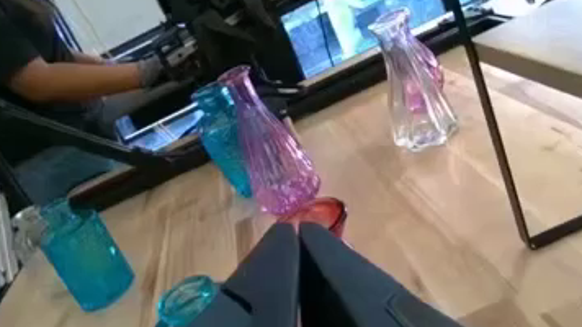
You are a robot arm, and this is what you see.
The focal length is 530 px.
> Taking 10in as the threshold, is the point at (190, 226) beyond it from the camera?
yes
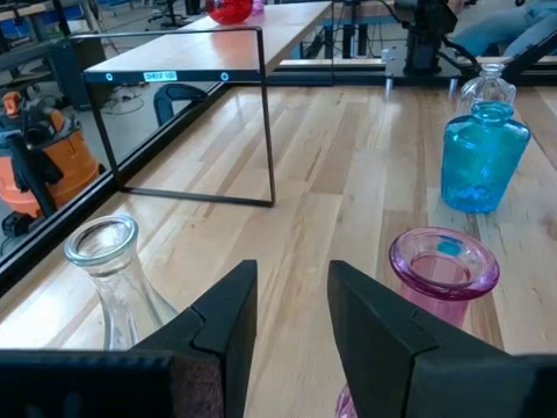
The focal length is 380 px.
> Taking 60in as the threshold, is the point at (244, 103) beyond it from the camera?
no
